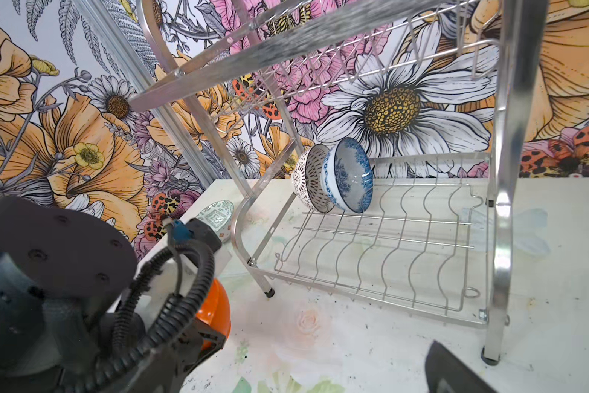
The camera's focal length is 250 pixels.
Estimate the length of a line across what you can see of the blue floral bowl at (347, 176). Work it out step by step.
Physical size: about 12.1 cm
Edge pixels: (345, 210), (350, 137)
Size in the image = sqrt((350 - 345)^2 + (210 - 137)^2) = 73 px
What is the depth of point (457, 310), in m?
0.315
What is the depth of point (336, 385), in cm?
31.2
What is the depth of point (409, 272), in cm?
37.3
